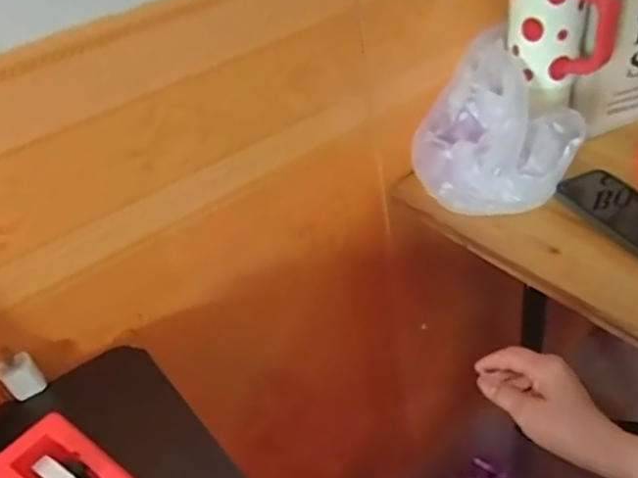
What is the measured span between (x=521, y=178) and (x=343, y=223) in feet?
0.751

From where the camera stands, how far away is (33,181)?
54.3 cm

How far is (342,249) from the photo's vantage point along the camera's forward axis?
80.1 cm

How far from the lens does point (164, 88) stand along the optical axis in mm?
576

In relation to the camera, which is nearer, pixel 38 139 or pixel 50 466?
pixel 50 466

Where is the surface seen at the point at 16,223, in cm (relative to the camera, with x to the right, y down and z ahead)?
(-23.9, -0.9, 54.4)

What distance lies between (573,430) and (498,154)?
30.4cm

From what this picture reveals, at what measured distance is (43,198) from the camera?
0.553m

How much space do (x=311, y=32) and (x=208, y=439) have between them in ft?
1.343

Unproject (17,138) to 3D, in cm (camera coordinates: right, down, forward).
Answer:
(-22.5, -7.3, 52.2)

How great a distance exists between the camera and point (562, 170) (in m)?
0.646

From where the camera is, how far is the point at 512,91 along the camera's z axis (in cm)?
69.4

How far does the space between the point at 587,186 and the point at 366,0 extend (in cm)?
41.1

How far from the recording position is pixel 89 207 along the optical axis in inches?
22.99

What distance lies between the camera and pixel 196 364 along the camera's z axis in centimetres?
71.8

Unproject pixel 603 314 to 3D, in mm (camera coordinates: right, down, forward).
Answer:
(268, 71, 561)

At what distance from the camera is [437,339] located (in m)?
1.054

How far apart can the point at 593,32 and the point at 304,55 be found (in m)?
0.320

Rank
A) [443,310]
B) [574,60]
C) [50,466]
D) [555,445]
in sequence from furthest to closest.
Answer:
[443,310]
[574,60]
[555,445]
[50,466]

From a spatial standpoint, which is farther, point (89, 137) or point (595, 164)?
point (595, 164)

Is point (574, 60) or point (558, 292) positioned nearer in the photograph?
point (558, 292)

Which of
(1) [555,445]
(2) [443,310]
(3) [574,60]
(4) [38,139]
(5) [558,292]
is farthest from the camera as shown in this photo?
(2) [443,310]

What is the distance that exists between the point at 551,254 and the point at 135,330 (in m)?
0.430
